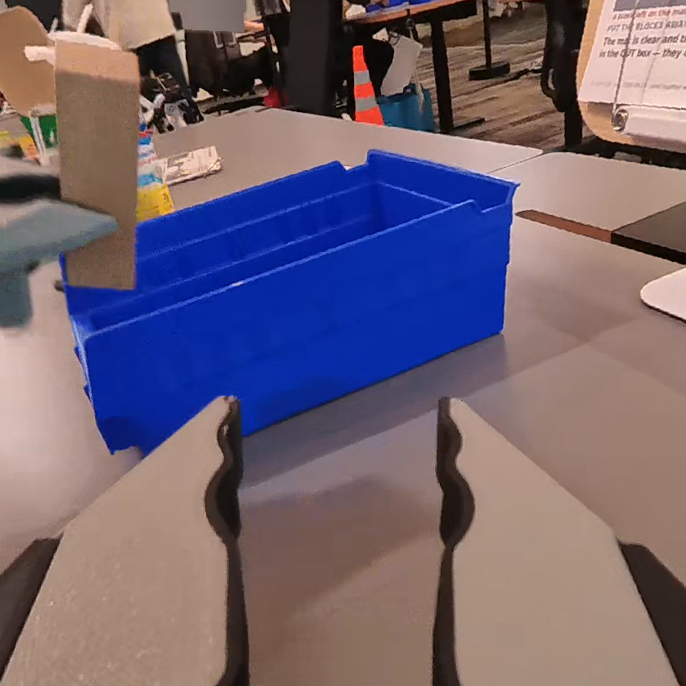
**Question:** Estimate the true distance between the spot at (20, 79) and the blue bin at pixel (296, 275).
**Answer:** approx 1801 millimetres

**Question:** Need the camera-distance difference: the spot at (407, 6) minus the blue bin at pixel (296, 275).
**Answer:** About 4012 millimetres.

**Question:** camera to the spot at (20, 79) distance pls
**Answer:** 1877 millimetres, roughly.

**Question:** How far back from the lens is the spot at (603, 312)?
**Answer:** It's 484 millimetres away.

